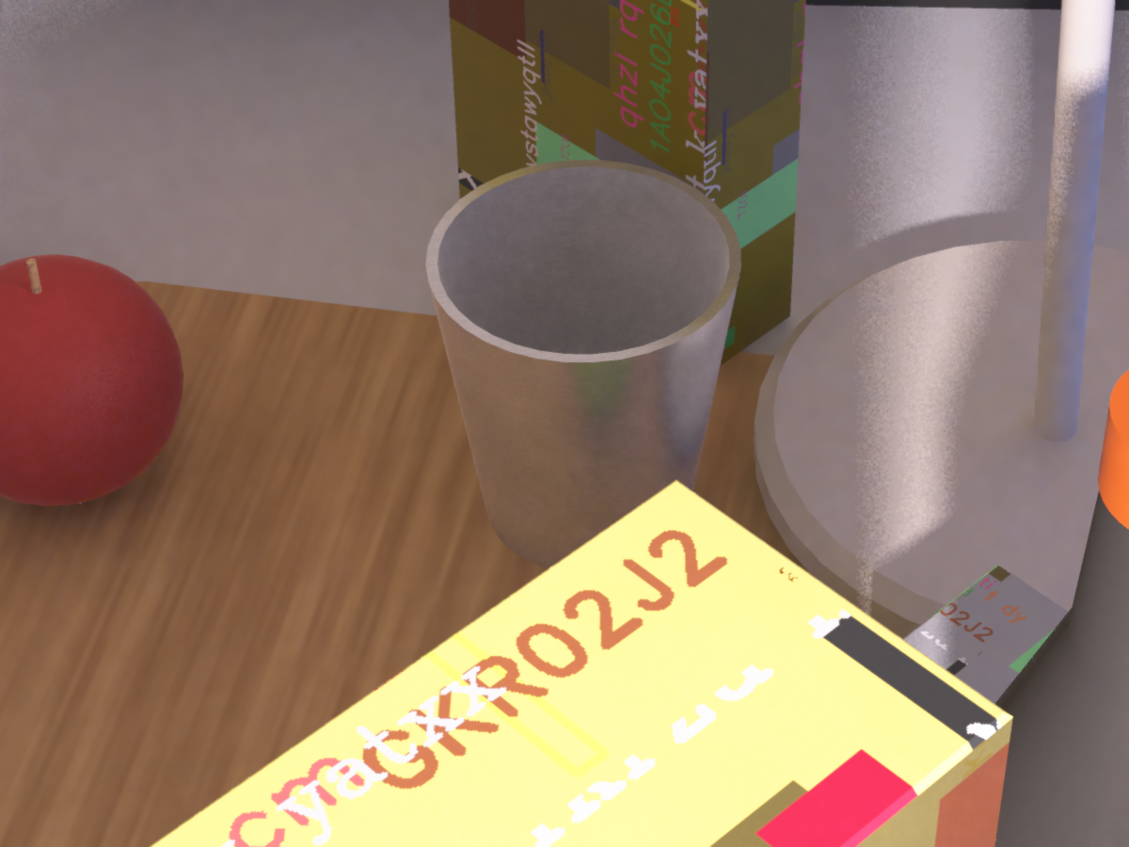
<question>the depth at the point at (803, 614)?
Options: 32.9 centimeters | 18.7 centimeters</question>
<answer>32.9 centimeters</answer>
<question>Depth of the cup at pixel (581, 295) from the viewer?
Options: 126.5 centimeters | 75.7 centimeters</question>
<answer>75.7 centimeters</answer>
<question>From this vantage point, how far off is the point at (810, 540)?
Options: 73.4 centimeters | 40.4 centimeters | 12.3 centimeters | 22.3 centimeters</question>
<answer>73.4 centimeters</answer>
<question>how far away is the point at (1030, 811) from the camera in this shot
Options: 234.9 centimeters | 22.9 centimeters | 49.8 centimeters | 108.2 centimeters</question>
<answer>49.8 centimeters</answer>
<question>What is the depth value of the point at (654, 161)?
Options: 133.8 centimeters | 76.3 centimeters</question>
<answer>76.3 centimeters</answer>
